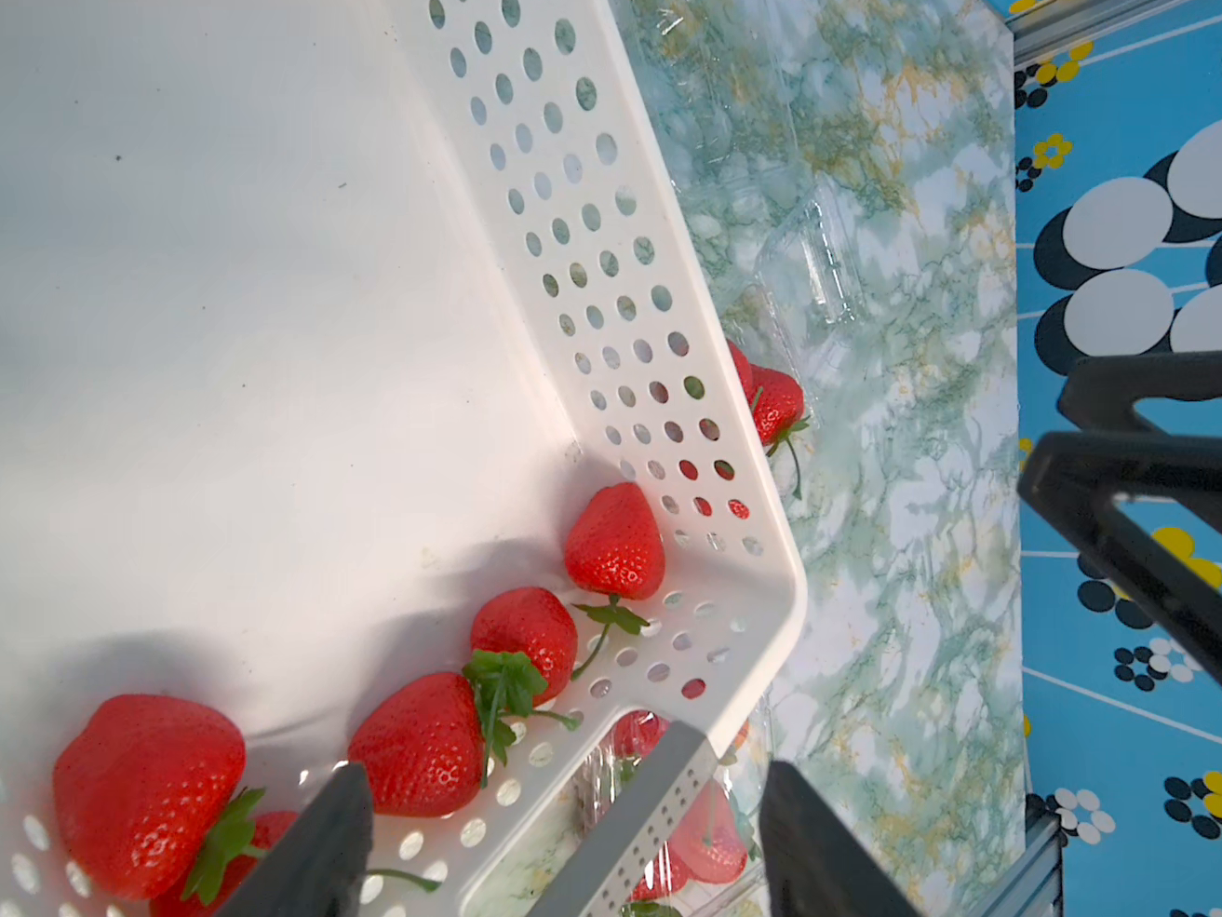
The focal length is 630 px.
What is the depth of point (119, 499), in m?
0.171
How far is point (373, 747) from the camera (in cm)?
19.3
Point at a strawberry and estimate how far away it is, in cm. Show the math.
Pixel: (149, 772)
Endpoints: (70, 744), (209, 832)
Size in pixels = sqrt((209 - 70)^2 + (832 - 744)^2) = 165 px
Actual size ≈ 4.0 cm
Distance = focal length * actual size / size in pixels = 630 * 4.0 / 165 = 15.3 cm
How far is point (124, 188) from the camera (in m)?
0.172
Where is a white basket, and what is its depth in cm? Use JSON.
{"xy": [118, 384], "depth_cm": 17.1}
